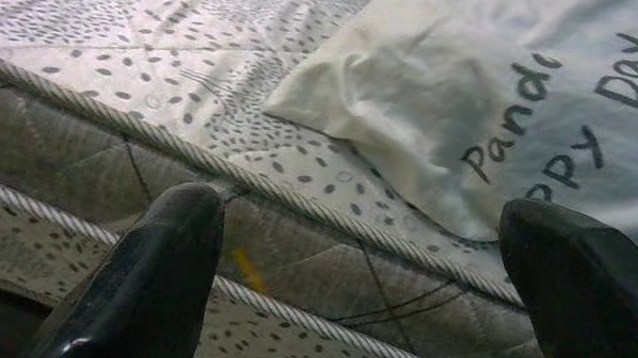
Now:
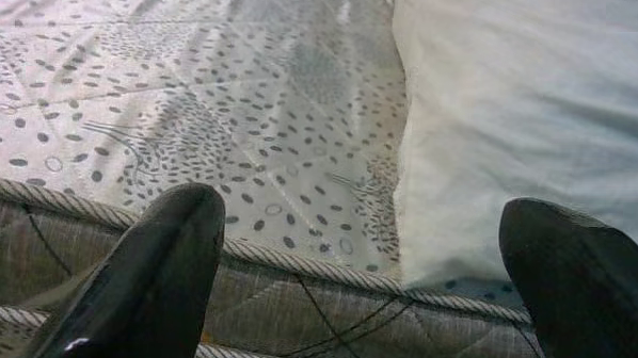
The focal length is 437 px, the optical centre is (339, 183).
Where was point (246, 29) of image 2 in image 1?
[334, 8]
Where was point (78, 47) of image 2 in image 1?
[182, 3]
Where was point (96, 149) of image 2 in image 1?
[189, 95]
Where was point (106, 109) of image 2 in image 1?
[201, 61]
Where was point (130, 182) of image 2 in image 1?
[216, 129]
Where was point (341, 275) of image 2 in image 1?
[404, 249]
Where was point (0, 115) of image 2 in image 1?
[111, 52]
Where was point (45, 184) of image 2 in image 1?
[144, 118]
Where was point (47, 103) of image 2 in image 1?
[151, 48]
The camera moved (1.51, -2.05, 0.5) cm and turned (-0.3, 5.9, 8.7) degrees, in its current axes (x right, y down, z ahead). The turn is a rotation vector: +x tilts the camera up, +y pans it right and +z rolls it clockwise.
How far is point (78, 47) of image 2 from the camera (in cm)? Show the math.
In image 1: (182, 3)
Lens distortion: small
Corrected for the turn = (182, 3) rotated by (0.3, -5.9, -8.7) degrees = (101, 22)
Parallax in y = 22 − 47 = -25 px
Pixels from centre = 22 − 183 = -161 px
Depth = (focal length × move down − pixels from centre × move ahead) / parallax = (437 × (-2.05) − (-161) × 0.5) / (-25) = (-895.85 − (-80.5)) / (-25) = -815.35 / (-25) = 32.6 cm
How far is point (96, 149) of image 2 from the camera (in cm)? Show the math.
In image 1: (189, 95)
Lens distortion: small
Corrected for the turn = (189, 95) rotated by (0.3, -5.9, -8.7) degrees = (124, 117)
Parallax in y = 117 − 149 = -32 px
Pixels from centre = 117 − 183 = -66 px
Depth = (focal length × move down − pixels from centre × move ahead) / parallax = (437 × (-2.05) − (-66) × 0.5) / (-32) = (-895.85 − (-33)) / (-32) = -862.85 / (-32) = 27.0 cm
